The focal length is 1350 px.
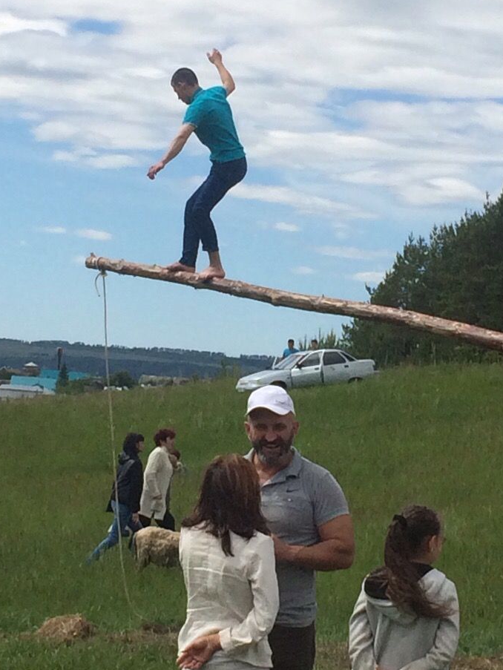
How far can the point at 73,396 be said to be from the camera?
37898mm

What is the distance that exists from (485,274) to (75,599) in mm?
40789

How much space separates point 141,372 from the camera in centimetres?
3284

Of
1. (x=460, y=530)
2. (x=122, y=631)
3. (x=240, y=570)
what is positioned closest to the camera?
(x=240, y=570)

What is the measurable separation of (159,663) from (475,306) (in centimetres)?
4431

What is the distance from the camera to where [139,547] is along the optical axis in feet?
48.2

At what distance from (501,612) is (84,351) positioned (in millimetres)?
42548

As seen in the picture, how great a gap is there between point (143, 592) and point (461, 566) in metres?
4.32

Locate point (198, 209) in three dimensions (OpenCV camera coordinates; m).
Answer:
(-0.34, -0.81, 8.72)

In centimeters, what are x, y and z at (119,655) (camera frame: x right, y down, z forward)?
(-97, 235, 989)

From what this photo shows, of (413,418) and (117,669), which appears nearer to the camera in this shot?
(117,669)

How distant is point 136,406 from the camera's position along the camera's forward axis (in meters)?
33.6

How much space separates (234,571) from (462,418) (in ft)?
80.3

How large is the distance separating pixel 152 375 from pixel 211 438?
1178 centimetres

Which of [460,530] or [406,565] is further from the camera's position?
[460,530]

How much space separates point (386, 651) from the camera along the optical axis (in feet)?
17.6

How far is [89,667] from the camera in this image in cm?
945

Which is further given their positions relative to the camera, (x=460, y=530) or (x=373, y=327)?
(x=373, y=327)

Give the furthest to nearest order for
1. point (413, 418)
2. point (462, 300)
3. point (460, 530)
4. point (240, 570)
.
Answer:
1. point (462, 300)
2. point (413, 418)
3. point (460, 530)
4. point (240, 570)

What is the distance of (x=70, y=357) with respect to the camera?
51806 mm

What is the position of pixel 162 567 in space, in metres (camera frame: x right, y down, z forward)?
(-0.97, 2.53, 14.69)

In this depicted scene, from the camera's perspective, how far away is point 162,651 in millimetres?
10264

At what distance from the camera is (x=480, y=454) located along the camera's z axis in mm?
24667
